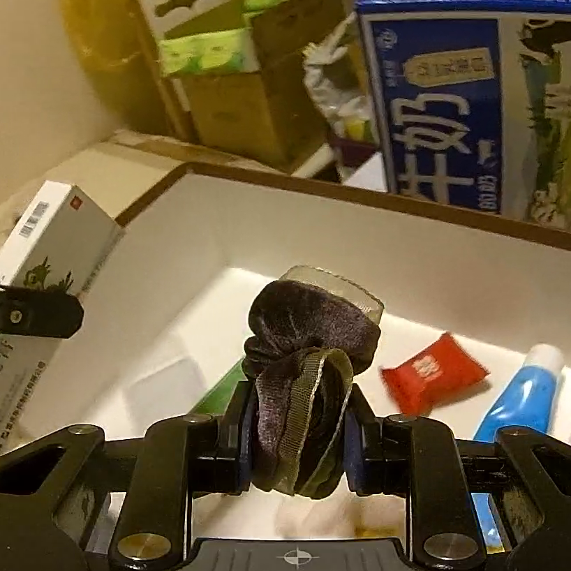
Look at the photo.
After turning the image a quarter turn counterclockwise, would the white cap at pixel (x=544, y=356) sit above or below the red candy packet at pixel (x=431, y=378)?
Above
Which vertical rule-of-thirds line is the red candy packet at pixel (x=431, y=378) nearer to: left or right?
Right
